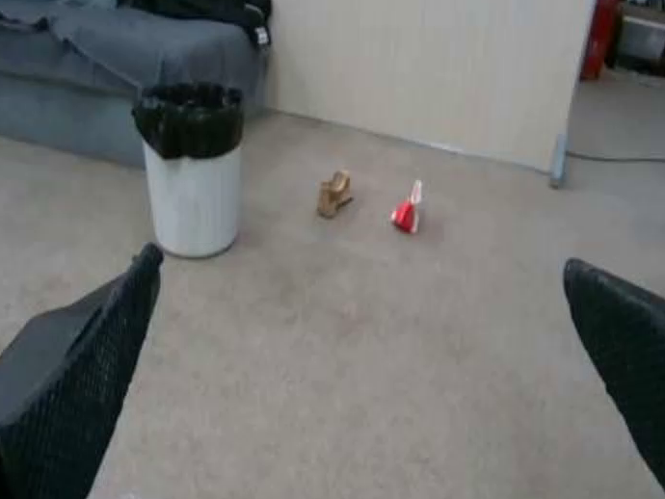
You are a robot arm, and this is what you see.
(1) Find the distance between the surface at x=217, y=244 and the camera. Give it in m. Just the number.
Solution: 1.10
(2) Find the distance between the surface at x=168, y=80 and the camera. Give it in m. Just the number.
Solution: 1.36
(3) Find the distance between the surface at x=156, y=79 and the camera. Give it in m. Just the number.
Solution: 1.35
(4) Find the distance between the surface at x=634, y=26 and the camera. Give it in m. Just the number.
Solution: 3.81
